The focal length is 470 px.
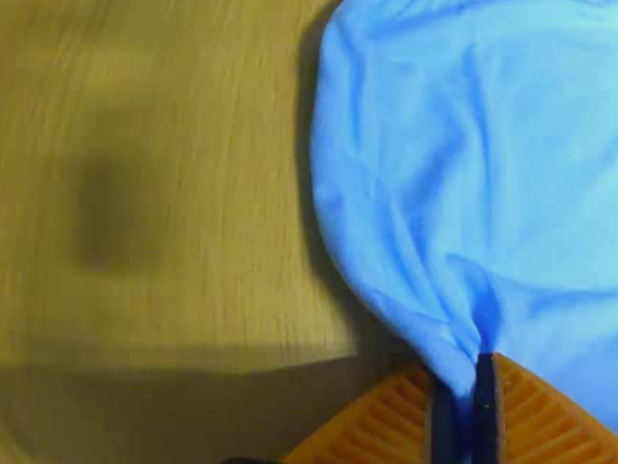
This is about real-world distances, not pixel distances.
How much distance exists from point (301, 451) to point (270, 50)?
15.7 centimetres

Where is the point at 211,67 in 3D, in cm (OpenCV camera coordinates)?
(-4.1, -6.8, 16.5)

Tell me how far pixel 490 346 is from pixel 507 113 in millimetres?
113

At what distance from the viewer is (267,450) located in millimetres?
137

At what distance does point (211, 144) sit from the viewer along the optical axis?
15.9cm

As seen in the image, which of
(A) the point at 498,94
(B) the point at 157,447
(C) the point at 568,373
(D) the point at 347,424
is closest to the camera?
(D) the point at 347,424

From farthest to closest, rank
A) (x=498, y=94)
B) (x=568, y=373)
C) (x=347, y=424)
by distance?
(x=498, y=94)
(x=568, y=373)
(x=347, y=424)

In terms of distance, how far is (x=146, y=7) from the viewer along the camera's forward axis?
166mm

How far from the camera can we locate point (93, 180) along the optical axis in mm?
149

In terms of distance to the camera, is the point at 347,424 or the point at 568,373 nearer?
the point at 347,424

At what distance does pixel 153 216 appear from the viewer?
0.493 feet

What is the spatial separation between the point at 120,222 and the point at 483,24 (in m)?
0.19

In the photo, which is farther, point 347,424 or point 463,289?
point 463,289

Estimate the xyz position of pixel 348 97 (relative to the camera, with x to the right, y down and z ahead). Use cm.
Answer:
(1.3, -5.6, 16.3)

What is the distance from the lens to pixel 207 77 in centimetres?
16.4

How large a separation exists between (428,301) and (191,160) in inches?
3.84

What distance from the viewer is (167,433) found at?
13.4 cm

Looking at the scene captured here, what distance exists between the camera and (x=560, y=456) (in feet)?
0.26

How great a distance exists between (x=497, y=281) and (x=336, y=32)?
0.419ft

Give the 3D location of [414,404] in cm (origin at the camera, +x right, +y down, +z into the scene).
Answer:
(2.5, 5.5, 11.6)

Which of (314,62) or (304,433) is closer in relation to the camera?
(304,433)

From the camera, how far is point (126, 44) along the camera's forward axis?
161 mm

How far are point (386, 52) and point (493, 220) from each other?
91 millimetres
